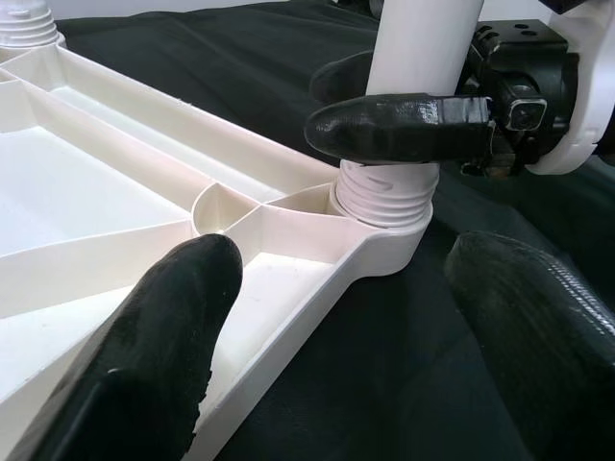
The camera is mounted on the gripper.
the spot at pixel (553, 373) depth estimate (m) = 0.062
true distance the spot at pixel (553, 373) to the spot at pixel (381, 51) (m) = 0.141
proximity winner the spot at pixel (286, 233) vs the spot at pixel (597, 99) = spot at pixel (597, 99)
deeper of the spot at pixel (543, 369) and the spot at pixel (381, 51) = spot at pixel (381, 51)
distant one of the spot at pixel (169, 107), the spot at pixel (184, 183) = spot at pixel (169, 107)
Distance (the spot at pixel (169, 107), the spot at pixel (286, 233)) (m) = 0.147
